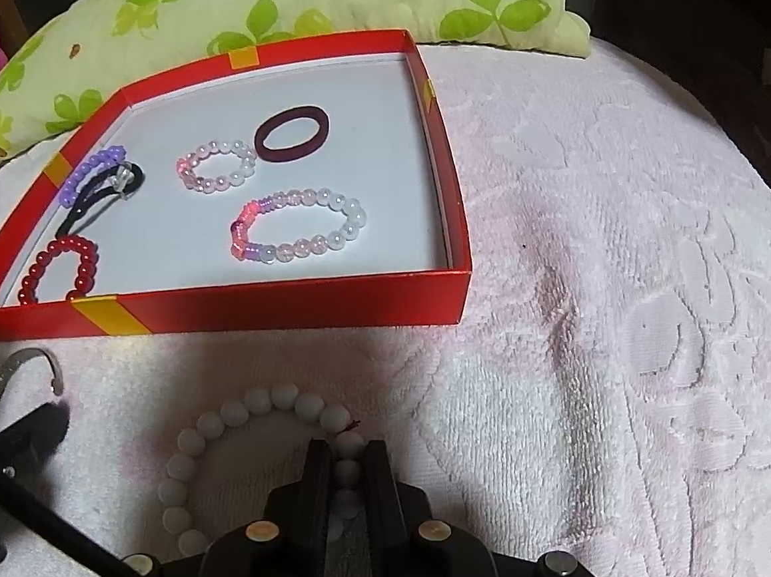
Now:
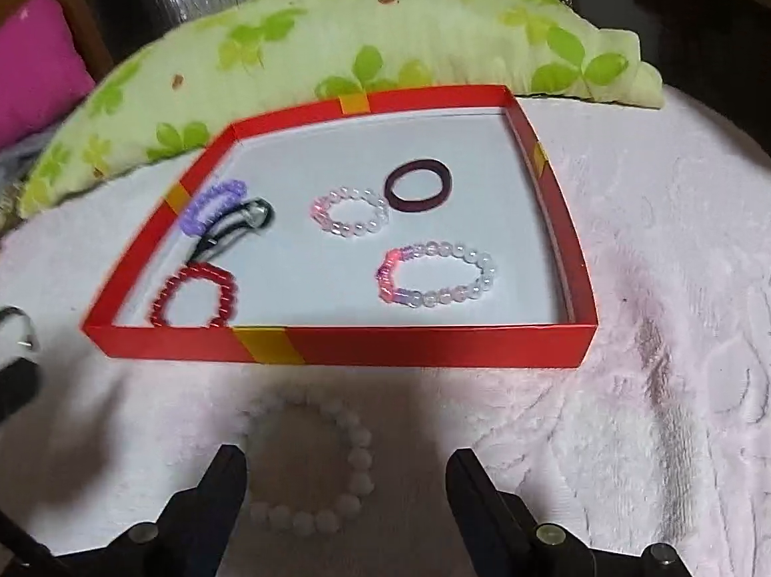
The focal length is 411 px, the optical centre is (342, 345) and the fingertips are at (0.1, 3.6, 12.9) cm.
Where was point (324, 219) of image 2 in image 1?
[187, 176]
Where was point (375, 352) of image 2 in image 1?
[212, 315]
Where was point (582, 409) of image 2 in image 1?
[461, 374]
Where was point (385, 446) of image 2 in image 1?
[229, 427]
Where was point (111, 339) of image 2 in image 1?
out of view
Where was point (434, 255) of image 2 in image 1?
[296, 204]
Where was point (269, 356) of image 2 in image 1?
[118, 327]
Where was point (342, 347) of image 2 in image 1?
[177, 312]
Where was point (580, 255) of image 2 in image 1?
[459, 193]
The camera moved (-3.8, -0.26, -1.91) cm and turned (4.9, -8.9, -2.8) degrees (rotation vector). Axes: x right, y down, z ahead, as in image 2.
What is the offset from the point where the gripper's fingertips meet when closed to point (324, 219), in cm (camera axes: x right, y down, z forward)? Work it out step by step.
Match in image 1: (187, 176)
Lens distortion: too large to triangulate
Depth by eye ≈ 24.7 cm
Right of the camera ≈ -1.1 cm
Down from the camera ≈ -7.9 cm
Offset = (right, down, depth) - fingertips = (-1.1, -7.9, 24.7) - (0.1, 3.6, 12.9) = (-1.2, -11.5, 11.8) cm
Is that point where the fingertips would close? no
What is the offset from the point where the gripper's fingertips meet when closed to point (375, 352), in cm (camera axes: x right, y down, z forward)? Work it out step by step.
Match in image 1: (212, 315)
Lens distortion: small
Corrected for the turn = (212, 315) rotated by (-4.9, 8.9, 2.8) degrees = (280, 346)
Disparity in x = 280 - 375 = -95 px
Pixels from centre = 280 - 342 = -62 px
Depth = (focal length × move right - pixels from centre × move ahead) / disparity = (411 × (-3.8) - (-62) × (-1.91)) / (-95) = (-1561.8 - 118.42) / (-95) = -1680.22 / (-95) = 17.7 cm
Right of the camera = (x - centre x) × depth / focal length = (375 - 342) × 17.7 / 411 = 1.4 cm
Down from the camera = (y - centre y) × depth / focal length = (352 - 345) × 17.7 / 411 = 0.3 cm
Offset = (right, down, depth) - fingertips = (1.4, 0.3, 17.7) - (0.1, 3.6, 12.9) = (1.3, -3.3, 4.8) cm
Is that point where the fingertips would close? no
